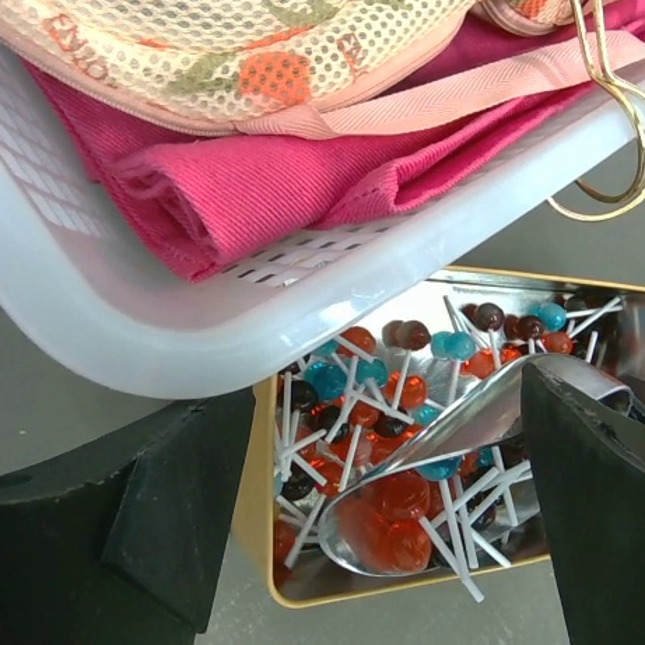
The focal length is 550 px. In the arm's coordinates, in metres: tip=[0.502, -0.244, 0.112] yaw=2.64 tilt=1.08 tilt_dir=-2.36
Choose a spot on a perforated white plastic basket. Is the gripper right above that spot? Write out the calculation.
Perforated white plastic basket: pixel (42, 235)
Spot straight below the gripper: (302, 382)
Offset right in the image ≈ -0.081 m
Offset up in the image ≈ 0.026 m
Image right, in the arm's axes = (cos(yaw), sin(yaw)) = (cos(2.64), sin(2.64)) = (-0.877, 0.481)
Image up, in the arm's axes = (-sin(yaw), cos(yaw)) = (-0.481, -0.877)
Move = offset right × image right + offset up × image up = -0.081 × (-0.877, 0.481) + 0.026 × (-0.481, -0.877) = (0.059, -0.062) m
New position = tip + move = (0.502, -0.244) + (0.059, -0.062) = (0.561, -0.306) m
Distance to move = √(0.059² + (-0.062)²) = 0.086 m
Lined up (within 0.02 m)? 0.086 ≥ 0.02, so no
